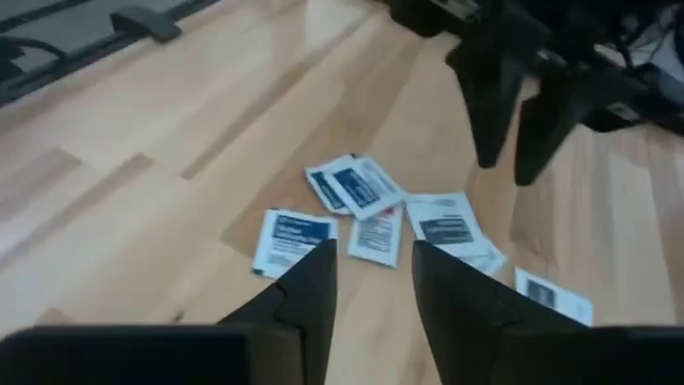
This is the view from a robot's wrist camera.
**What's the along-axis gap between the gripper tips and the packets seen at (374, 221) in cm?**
13.2

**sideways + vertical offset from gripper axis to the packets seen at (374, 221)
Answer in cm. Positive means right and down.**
[1.2, 5.1]

